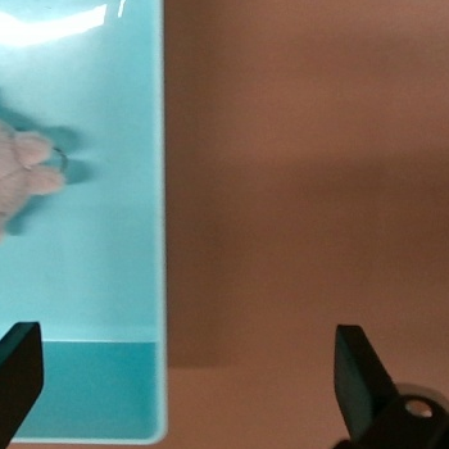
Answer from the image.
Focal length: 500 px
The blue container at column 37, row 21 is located 279 mm from the end effector's fingertips.
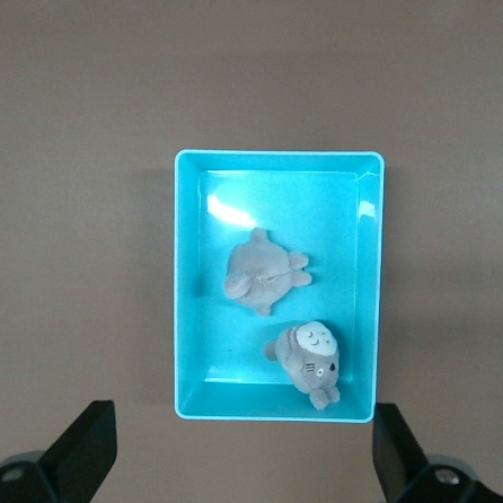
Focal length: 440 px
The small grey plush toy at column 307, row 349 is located 394 mm from the end effector's fingertips.
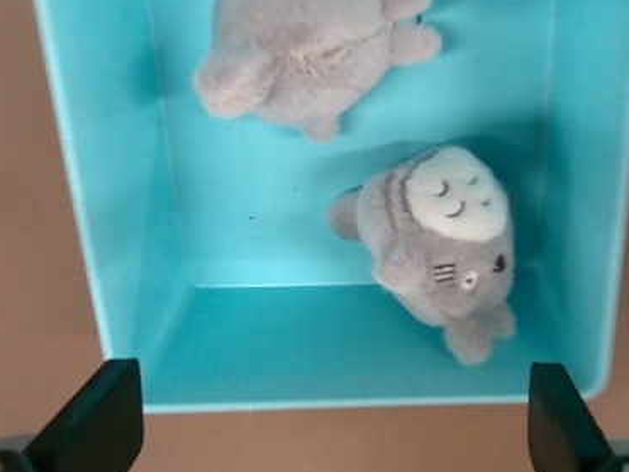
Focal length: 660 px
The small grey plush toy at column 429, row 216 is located 169 mm from the end effector's fingertips.
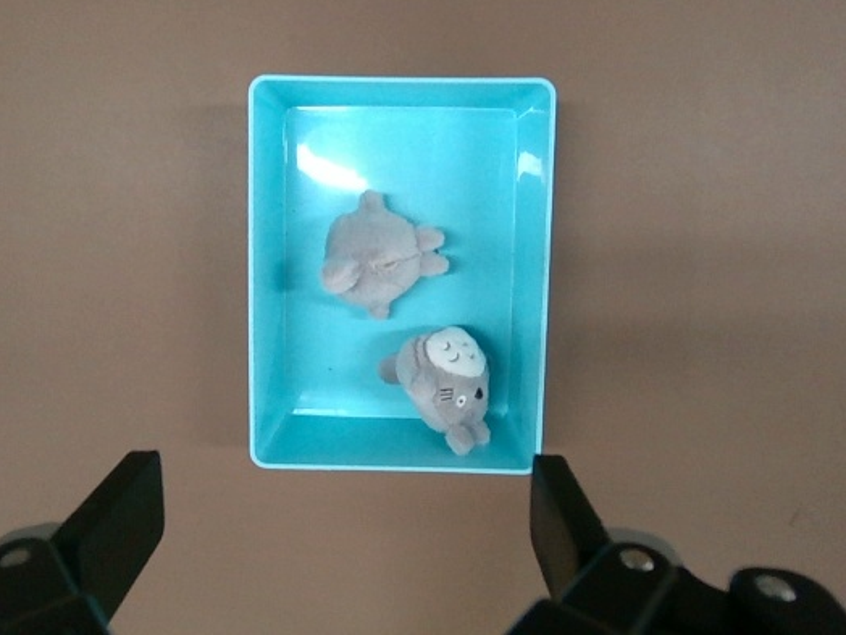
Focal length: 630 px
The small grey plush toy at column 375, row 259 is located 369 mm from the end effector's fingertips.
